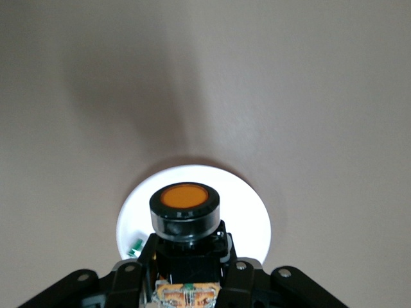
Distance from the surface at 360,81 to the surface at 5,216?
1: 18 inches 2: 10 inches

1

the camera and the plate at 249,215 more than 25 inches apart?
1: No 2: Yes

1

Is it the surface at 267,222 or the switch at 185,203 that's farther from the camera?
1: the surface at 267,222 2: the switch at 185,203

1

